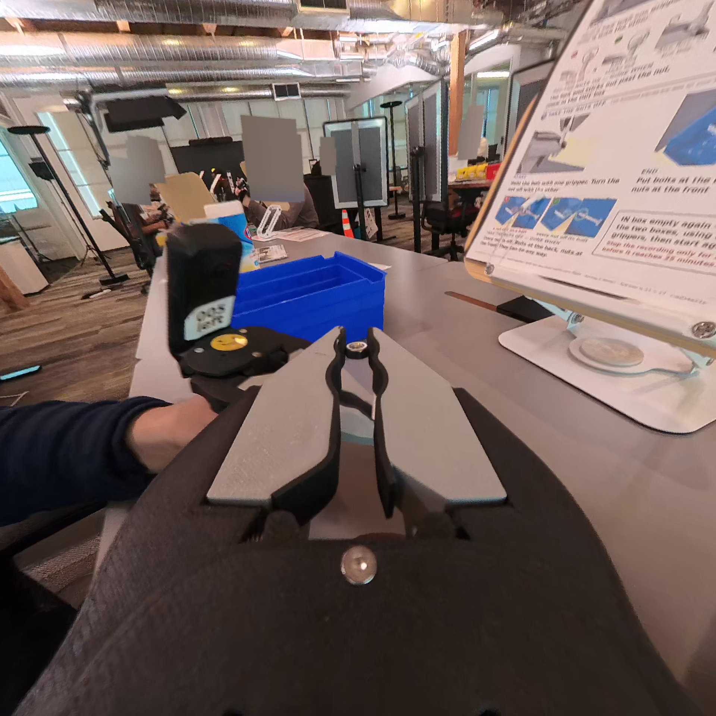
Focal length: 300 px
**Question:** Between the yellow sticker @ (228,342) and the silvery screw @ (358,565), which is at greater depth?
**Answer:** yellow sticker

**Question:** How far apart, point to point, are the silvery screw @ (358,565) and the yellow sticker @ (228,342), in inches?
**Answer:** 8.3

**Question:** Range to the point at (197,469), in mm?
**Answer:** 69

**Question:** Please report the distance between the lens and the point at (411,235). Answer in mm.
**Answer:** 4678

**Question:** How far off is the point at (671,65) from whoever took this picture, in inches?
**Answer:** 9.9

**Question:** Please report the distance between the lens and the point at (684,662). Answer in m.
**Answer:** 0.158

